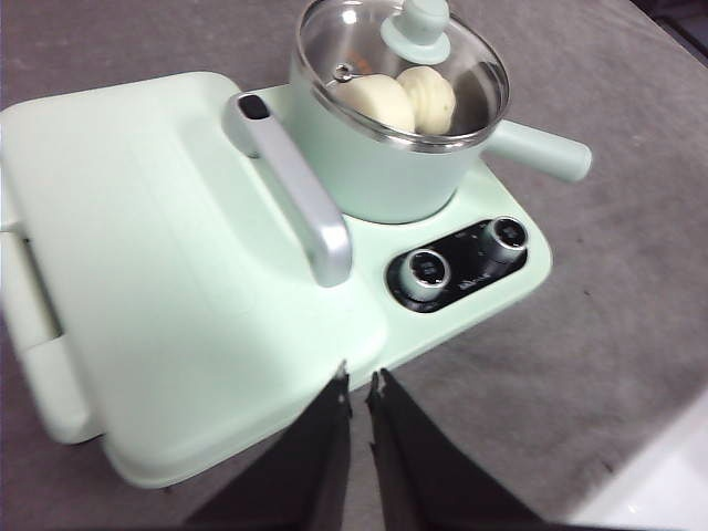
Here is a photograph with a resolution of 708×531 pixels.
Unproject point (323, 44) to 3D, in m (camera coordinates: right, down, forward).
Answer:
(-0.028, -0.161, 0.365)

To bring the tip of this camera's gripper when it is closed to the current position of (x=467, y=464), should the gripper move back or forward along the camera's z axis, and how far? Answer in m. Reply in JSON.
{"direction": "back", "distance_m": 0.043}

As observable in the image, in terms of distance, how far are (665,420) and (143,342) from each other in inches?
16.31

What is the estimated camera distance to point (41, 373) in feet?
0.840

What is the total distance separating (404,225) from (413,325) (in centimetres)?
8.7

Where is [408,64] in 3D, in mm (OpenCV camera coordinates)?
(32, -139, 348)

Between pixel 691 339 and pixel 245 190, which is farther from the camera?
pixel 691 339

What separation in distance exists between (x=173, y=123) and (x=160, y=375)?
0.584 feet

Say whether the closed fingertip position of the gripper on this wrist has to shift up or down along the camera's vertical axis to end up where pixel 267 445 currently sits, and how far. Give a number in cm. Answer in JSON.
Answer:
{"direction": "down", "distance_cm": 8.9}

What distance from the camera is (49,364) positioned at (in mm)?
258

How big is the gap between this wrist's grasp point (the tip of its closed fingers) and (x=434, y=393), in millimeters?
276

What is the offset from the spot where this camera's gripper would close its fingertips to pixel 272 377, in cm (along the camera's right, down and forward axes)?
(-5.0, 3.1, 15.0)

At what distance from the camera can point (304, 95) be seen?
334 mm

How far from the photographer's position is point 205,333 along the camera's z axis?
276 mm

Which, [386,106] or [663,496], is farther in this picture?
[663,496]

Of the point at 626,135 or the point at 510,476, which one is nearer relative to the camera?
the point at 510,476

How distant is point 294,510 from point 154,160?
0.991 ft

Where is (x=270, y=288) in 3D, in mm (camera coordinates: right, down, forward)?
(-55, 13, 299)

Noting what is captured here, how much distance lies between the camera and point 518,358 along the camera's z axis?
1.381 ft

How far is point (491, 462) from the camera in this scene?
0.369 metres

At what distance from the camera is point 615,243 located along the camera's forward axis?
1.720ft

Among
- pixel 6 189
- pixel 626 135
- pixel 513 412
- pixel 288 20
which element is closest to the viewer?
pixel 6 189

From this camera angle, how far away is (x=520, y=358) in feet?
1.384

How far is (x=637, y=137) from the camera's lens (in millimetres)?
636

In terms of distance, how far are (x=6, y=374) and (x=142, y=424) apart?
0.139 meters

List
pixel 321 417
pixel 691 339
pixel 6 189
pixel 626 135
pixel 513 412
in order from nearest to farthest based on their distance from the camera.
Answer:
pixel 321 417 → pixel 6 189 → pixel 513 412 → pixel 691 339 → pixel 626 135

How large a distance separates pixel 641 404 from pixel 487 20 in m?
0.532
